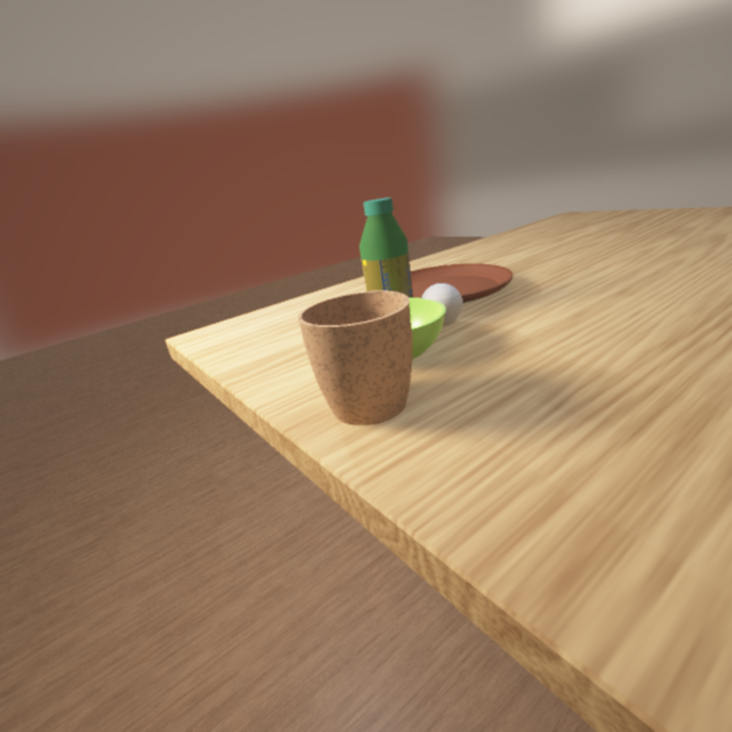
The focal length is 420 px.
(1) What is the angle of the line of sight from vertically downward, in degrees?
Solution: 66
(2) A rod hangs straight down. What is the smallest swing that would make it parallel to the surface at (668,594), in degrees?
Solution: 90
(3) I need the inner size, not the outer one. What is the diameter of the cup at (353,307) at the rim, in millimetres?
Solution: 76
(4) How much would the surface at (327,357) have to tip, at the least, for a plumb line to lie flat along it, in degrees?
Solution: 3
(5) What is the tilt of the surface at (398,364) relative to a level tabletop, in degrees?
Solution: 84
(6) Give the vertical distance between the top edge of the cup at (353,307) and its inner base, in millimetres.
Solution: 76
